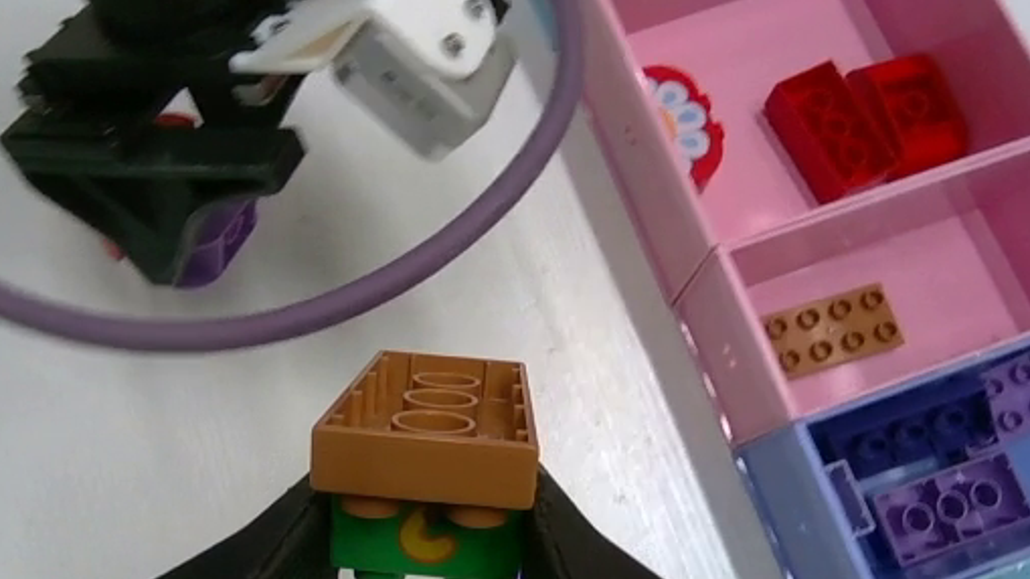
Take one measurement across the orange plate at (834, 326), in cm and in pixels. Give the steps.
True size ~ 3.1 cm
Edges: (824, 300), (843, 364)
Apparent size = sqrt((843 - 824)**2 + (364 - 300)**2) = 67 px
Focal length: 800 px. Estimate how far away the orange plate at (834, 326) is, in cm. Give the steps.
Distance = focal length * true size / apparent size = 800 * 3.1 / 67 = 37.0 cm
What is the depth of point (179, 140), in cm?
24.4
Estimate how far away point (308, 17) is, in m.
0.225
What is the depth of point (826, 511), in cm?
29.2
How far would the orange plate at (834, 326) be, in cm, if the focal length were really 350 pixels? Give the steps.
Distance = focal length * true size / apparent size = 350 * 3.1 / 67 = 16.2 cm
